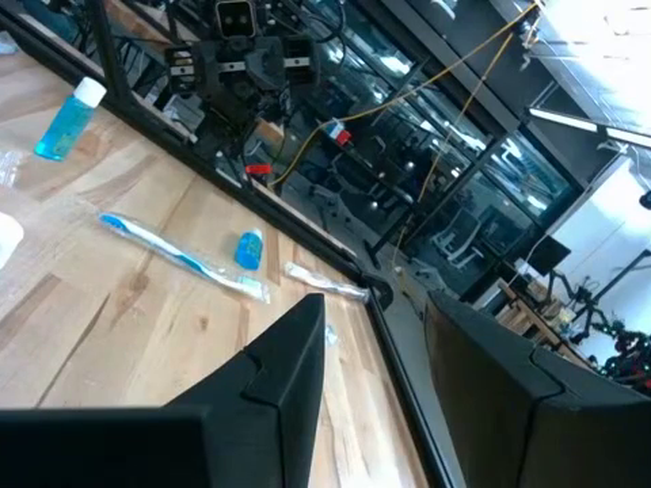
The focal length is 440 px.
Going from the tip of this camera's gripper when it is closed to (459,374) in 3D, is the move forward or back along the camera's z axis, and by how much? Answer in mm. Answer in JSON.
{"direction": "back", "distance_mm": 25}

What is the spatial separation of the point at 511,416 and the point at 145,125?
0.726 metres

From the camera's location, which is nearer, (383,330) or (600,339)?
(383,330)

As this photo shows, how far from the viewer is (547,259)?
4201 mm

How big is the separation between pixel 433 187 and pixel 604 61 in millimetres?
1990

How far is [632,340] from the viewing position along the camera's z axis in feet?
10.385

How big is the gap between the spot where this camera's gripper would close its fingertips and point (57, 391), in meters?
0.242

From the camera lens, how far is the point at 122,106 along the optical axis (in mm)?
675

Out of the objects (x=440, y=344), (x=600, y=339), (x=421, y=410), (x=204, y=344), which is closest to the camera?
(x=440, y=344)

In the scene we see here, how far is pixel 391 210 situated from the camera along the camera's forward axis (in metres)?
5.015

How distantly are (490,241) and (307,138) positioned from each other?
237.3cm

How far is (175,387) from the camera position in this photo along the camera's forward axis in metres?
0.329

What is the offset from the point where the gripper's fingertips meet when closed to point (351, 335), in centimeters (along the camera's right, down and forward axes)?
(2.4, 11.2, 52.1)

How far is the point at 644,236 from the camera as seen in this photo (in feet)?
13.931

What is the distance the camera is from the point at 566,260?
4.500 metres

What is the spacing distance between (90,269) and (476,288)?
5145 millimetres

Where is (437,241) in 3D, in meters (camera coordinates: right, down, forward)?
(1.293, -0.025, 5.064)

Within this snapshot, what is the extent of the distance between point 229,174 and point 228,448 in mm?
733

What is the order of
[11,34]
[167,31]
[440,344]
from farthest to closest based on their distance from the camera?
[167,31]
[11,34]
[440,344]

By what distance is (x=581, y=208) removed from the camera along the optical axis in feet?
14.888

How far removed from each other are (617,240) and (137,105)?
4870mm

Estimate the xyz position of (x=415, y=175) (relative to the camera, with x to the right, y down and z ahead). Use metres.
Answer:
(1.003, -0.760, 4.873)

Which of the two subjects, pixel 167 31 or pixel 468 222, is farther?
pixel 468 222

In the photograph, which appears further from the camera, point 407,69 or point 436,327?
point 407,69

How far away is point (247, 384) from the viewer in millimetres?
64

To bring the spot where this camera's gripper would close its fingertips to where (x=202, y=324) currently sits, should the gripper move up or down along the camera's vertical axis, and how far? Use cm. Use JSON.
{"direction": "down", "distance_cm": 5.7}

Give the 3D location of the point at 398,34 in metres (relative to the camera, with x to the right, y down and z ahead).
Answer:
(0.756, -2.175, 4.533)
